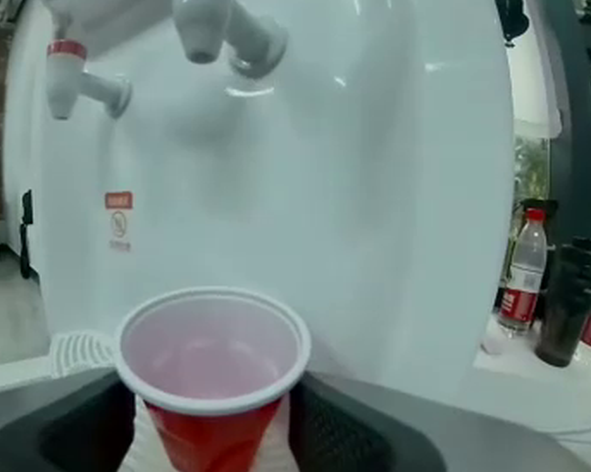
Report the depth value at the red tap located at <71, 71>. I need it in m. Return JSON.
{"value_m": 0.098}
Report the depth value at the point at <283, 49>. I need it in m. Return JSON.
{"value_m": 0.105}
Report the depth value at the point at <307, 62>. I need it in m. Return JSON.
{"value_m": 0.103}
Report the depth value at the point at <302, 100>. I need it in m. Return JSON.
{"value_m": 0.106}
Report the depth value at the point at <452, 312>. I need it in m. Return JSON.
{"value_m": 0.088}
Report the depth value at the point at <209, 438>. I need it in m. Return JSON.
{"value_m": 0.064}
